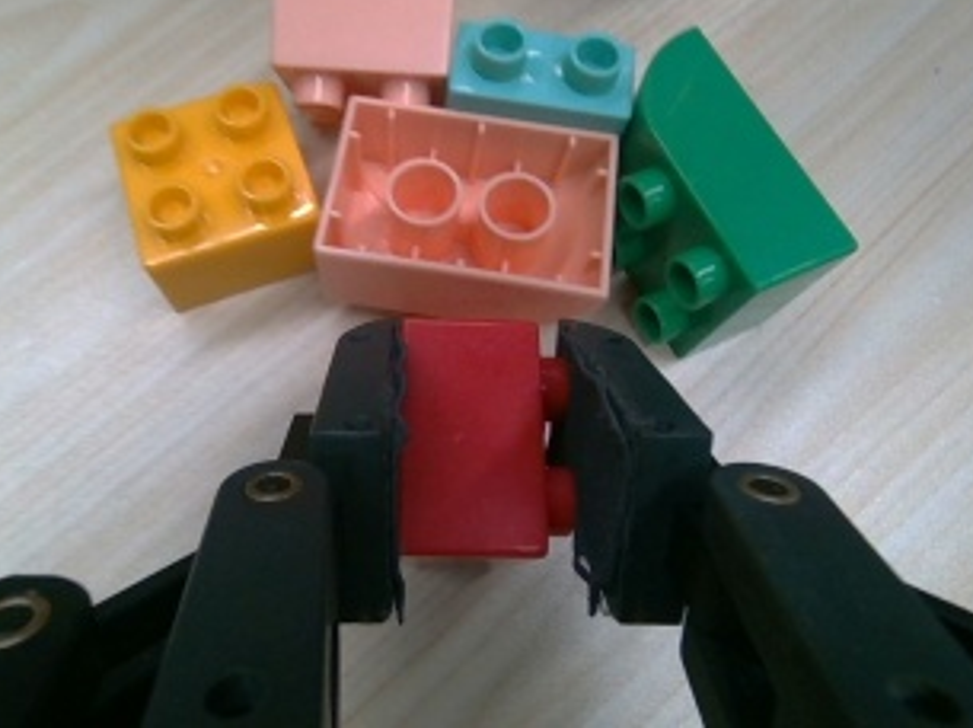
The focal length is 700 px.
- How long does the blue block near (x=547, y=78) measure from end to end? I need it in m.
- The longest visible dimension of the blue block near (x=547, y=78) is 0.031 metres.
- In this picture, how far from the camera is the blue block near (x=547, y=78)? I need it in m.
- The photo places the blue block near (x=547, y=78) at a depth of 0.120 metres.
